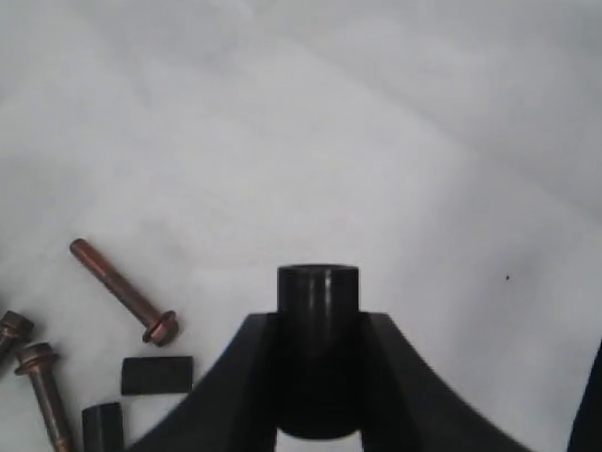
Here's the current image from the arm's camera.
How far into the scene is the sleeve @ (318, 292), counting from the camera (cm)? The sleeve @ (318, 292) sits about 10.9 cm away.
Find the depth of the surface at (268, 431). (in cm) Close to 10.2 cm.
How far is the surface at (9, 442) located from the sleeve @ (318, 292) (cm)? I'd say 22.6 cm.
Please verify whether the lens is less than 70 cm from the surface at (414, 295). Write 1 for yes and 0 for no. 1
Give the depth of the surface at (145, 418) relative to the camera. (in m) Approximately 0.282 m.
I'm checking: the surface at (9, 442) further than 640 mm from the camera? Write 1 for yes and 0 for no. 0
